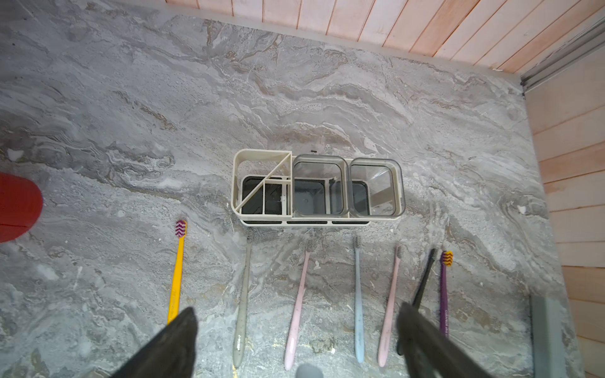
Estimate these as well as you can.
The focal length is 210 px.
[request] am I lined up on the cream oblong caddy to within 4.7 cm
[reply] No
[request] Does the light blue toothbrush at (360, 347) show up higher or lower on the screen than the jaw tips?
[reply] Lower
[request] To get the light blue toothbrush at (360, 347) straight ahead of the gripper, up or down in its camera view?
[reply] Down
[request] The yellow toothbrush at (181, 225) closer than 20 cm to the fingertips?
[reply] No
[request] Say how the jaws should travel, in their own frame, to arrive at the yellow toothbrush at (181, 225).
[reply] Left 17.9 cm, down 10.2 cm, forward 21.1 cm
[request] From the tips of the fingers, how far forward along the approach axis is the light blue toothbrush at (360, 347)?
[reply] 13.3 cm
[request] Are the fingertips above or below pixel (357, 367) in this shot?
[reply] Above
